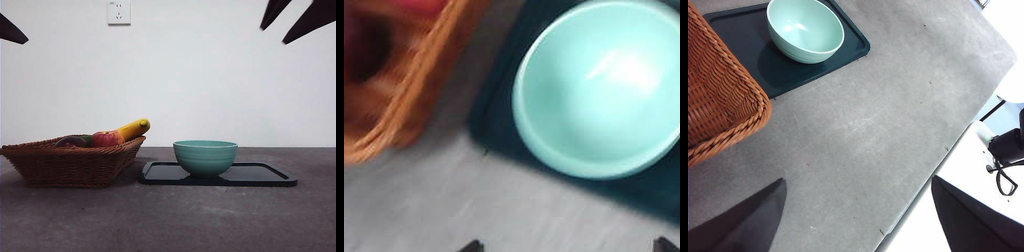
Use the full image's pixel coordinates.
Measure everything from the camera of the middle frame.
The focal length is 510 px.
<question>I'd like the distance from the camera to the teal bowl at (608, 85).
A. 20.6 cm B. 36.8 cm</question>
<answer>B</answer>
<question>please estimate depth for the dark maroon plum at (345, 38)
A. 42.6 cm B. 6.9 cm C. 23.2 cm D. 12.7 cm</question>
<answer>A</answer>
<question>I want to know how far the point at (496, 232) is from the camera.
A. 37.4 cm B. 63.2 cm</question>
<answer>A</answer>
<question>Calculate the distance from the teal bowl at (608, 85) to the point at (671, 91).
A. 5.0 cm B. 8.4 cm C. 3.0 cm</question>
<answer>A</answer>
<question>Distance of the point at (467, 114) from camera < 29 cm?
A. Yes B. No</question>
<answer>B</answer>
